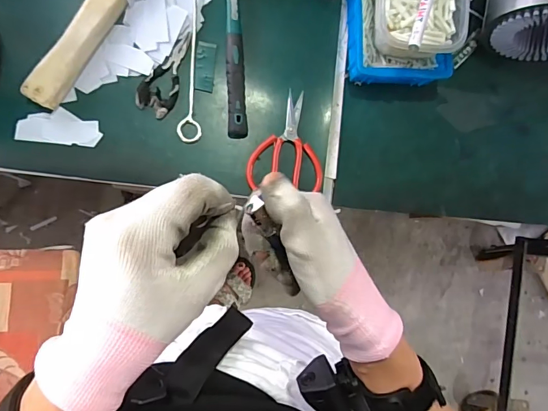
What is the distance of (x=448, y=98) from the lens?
60.7 centimetres

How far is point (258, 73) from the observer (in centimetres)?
58.6

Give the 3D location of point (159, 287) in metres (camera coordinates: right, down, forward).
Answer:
(-0.059, 0.042, 0.211)

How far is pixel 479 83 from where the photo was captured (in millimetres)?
618

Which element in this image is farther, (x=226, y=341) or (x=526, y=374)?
(x=526, y=374)

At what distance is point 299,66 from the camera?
0.595 meters

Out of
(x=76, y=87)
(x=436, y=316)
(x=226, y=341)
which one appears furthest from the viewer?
(x=436, y=316)

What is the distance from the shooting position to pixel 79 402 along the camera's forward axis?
213 millimetres

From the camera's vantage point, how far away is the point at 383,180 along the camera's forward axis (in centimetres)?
60.9

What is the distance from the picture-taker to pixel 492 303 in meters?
1.368

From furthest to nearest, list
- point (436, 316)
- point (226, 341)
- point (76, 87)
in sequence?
1. point (436, 316)
2. point (76, 87)
3. point (226, 341)

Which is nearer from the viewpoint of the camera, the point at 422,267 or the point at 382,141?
the point at 382,141

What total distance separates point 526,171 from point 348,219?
2.391 feet

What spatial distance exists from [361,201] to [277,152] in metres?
0.145

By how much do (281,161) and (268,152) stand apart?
0.074ft

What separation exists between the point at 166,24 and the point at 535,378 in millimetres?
1605

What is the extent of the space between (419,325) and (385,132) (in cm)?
95.7

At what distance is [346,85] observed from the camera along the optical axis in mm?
601

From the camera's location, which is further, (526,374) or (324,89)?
(526,374)

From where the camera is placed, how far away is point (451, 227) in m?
1.386

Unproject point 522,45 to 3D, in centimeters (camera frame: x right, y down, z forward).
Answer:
(36.5, -23.5, 57.7)

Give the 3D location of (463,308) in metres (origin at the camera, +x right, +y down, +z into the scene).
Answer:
(0.664, 0.361, 1.398)

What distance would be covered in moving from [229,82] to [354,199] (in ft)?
0.807
